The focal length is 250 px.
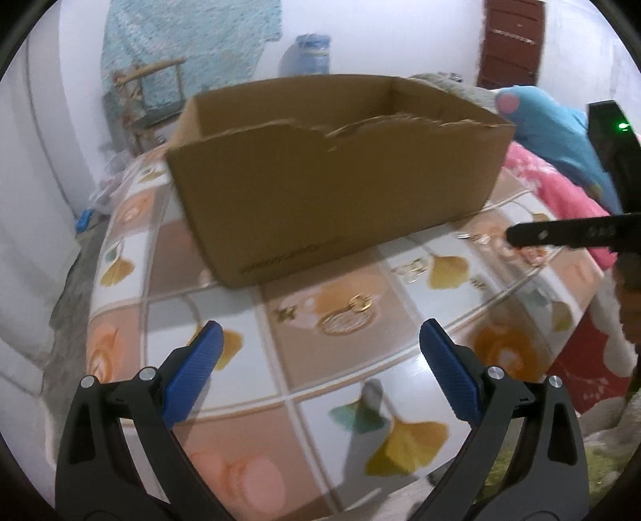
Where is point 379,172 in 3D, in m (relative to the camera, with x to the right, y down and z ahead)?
(0.035, -0.052, 0.145)

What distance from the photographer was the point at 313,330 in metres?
0.155

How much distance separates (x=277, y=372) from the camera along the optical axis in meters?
0.136

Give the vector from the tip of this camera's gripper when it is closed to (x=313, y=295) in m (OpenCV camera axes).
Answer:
(-0.008, -0.007, 0.043)

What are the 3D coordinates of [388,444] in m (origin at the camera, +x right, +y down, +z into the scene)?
(0.036, 0.106, 0.106)

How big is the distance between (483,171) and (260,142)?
0.210m

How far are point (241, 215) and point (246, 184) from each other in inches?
0.76

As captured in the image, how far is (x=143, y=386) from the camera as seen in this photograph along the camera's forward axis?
0.054 meters

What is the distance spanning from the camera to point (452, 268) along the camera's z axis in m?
0.191

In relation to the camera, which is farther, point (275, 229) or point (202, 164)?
point (275, 229)

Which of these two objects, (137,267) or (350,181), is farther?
(137,267)

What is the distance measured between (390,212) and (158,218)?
246mm

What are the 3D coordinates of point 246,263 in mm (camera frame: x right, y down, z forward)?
(-51, 5, 155)

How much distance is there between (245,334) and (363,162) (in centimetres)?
13.0

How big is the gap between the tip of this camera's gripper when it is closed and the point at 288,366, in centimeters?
4.0

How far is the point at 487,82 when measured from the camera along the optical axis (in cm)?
179.6

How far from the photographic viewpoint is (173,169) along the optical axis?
0.303 feet

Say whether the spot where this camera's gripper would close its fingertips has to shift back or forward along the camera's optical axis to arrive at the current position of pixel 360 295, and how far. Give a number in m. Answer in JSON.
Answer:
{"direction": "forward", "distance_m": 0.043}

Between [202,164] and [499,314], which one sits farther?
[499,314]

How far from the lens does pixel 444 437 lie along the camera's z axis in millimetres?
104

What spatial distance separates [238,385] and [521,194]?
1.308 feet

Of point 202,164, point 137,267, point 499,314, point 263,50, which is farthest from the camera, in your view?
point 263,50

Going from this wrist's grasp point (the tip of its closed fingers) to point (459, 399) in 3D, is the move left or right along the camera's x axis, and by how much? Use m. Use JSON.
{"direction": "right", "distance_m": 0.048}

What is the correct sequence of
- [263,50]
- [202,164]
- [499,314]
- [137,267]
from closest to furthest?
[202,164] < [499,314] < [137,267] < [263,50]

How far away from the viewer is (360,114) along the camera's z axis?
327 millimetres

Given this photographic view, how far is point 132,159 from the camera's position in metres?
1.073

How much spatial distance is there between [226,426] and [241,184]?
5.35 inches
